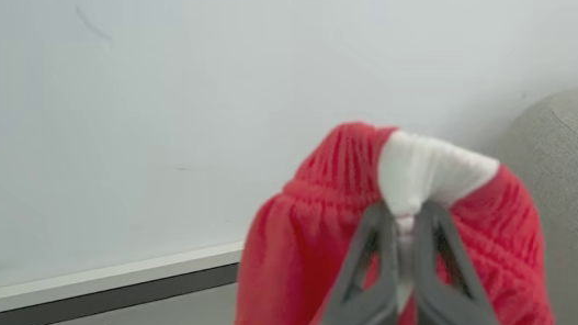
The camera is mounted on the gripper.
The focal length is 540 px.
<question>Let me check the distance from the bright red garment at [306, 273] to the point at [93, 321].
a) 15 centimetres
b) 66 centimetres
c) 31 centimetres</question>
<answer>b</answer>
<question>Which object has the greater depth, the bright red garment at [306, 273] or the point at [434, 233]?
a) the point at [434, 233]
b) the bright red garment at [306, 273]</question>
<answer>b</answer>
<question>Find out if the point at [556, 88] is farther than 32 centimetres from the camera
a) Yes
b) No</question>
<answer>a</answer>
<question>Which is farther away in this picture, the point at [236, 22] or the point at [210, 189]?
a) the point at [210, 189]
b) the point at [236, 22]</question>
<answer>a</answer>
